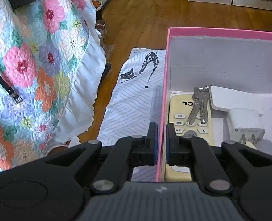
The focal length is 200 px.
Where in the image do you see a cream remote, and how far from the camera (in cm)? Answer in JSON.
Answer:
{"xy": [182, 114], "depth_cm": 24.7}

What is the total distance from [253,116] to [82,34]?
0.91 meters

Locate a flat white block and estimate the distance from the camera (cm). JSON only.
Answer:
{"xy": [235, 99], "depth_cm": 24.1}

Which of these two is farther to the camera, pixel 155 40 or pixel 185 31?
pixel 155 40

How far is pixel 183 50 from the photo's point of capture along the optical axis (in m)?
0.23

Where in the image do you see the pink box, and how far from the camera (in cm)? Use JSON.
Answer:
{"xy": [238, 34], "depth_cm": 19.8}

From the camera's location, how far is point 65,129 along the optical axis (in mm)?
976

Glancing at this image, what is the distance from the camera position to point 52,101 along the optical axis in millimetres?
808

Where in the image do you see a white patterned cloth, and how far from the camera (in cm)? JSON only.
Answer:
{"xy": [131, 98], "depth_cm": 30.2}

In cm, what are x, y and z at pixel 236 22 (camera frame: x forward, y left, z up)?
(143.8, -86.3, 75.0)

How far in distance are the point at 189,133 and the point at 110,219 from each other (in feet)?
0.63

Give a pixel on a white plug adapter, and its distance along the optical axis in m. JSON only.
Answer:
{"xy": [244, 123], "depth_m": 0.213}

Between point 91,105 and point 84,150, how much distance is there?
1028 millimetres

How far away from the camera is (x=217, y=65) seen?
24.0cm

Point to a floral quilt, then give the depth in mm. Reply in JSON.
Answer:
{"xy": [25, 45], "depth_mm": 593}

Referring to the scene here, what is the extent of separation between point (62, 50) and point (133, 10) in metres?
1.14

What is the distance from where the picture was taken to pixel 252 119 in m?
0.22

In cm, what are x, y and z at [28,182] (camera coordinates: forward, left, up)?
(6.2, 4.0, -2.8)

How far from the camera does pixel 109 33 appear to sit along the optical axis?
155.9cm

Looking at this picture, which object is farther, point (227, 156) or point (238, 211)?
point (227, 156)

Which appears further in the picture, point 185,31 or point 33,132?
point 33,132

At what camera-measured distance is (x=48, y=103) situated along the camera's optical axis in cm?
78.2

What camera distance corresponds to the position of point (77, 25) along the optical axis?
0.88m
